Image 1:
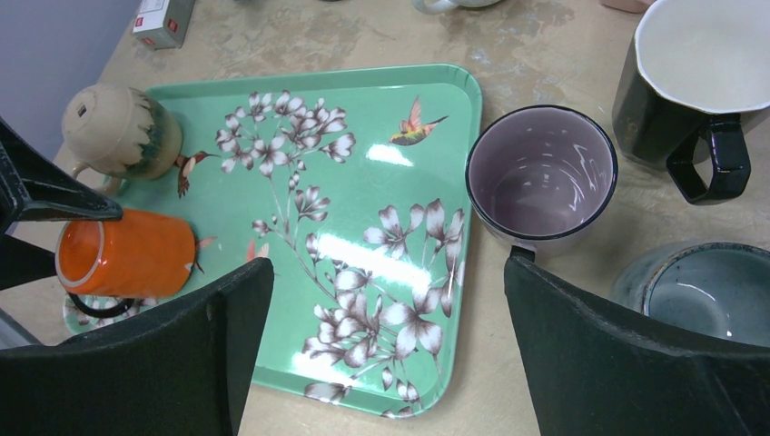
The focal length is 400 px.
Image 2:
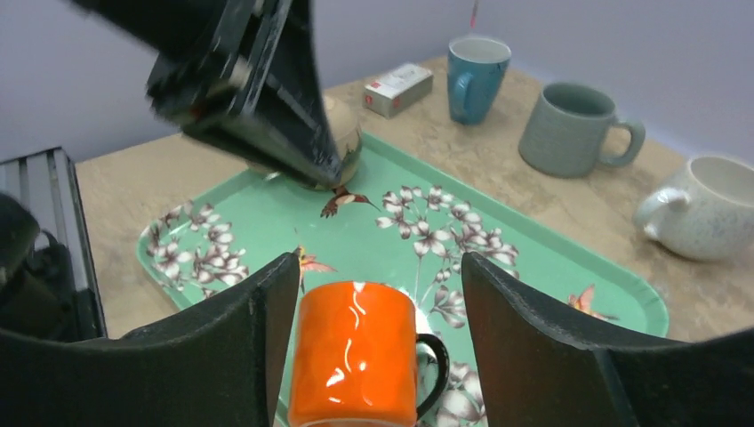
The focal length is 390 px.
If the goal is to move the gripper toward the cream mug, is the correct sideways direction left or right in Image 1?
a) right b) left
b) left
